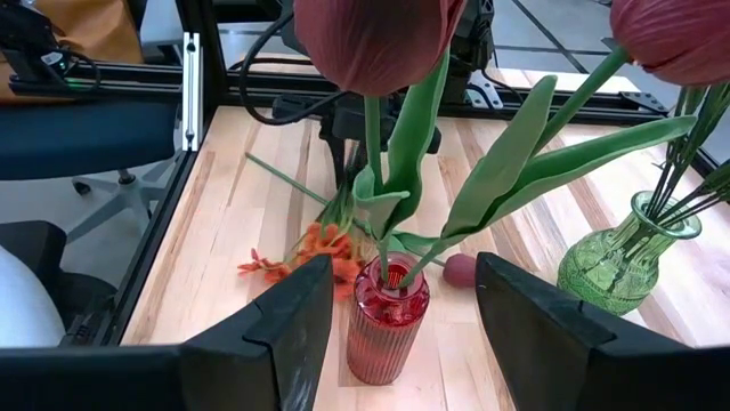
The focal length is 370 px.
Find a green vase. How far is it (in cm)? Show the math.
Position in the image: (609, 264)
Endpoints: (602, 231), (657, 277)
Apparent size = sqrt((657 - 602)^2 + (277 - 231)^2) = 72 px
Actual size: about 5.8 cm
Depth = focal length * actual size / apparent size = 370 * 5.8 / 72 = 29.8 cm
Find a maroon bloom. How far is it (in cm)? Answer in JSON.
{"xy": [682, 46], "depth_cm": 7.6}
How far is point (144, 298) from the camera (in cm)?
34.0
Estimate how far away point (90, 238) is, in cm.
121.0
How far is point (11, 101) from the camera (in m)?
0.923
